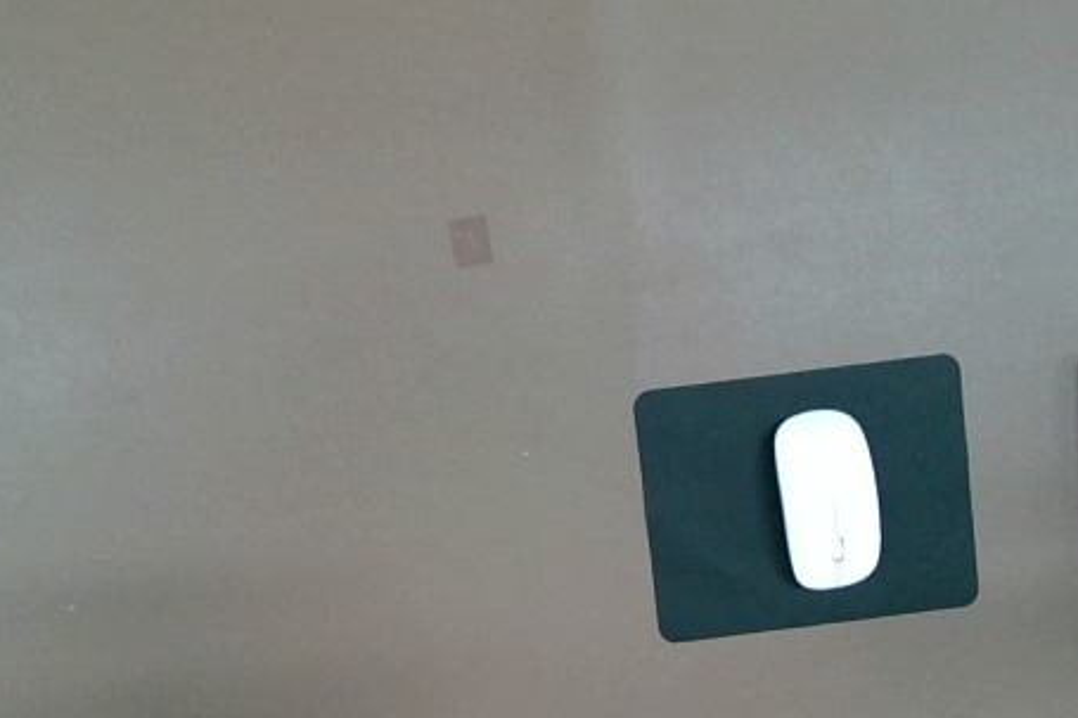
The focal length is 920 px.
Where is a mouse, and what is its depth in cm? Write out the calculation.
Pixel: (828, 477)
Edge pixels: (816, 410), (842, 585)
Span in the image = √((842 − 816)² + (585 − 410)²) = 177 px
True span ≈ 11.1 cm
Distance from the camera = focal length × true span ÷ span in the image = 920 × 11.1 ÷ 177 = 57.7 cm
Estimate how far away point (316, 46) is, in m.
0.560
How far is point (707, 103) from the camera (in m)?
0.562
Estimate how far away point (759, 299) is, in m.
0.573
